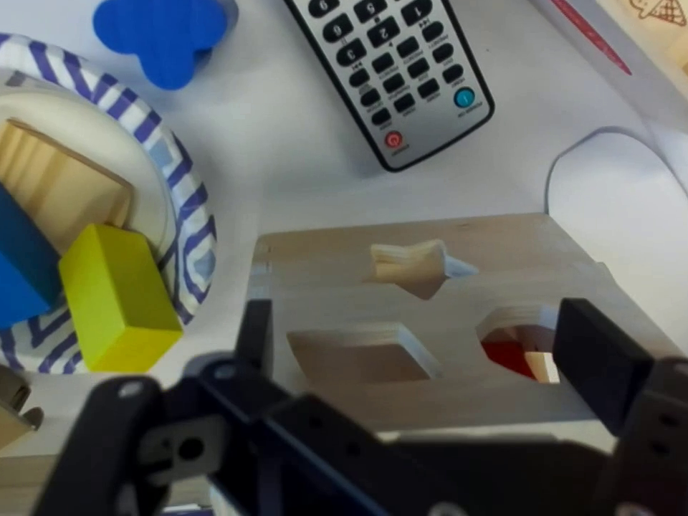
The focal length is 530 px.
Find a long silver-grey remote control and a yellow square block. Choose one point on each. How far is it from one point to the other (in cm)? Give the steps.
Long silver-grey remote control: pixel (390, 45), depth ≈ 19.1 cm
Yellow square block: pixel (122, 312), depth ≈ 19.8 cm
Difference across the image ≈ 14.0 cm
Depth difference = 19.8 - 19.1 = 0.7 cm
Total distance = √(difference across the image² + depth difference²) = √(14.0² + 0.7²) = 14.0 cm
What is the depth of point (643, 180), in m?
0.238
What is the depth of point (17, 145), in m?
0.214
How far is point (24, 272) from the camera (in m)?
0.215
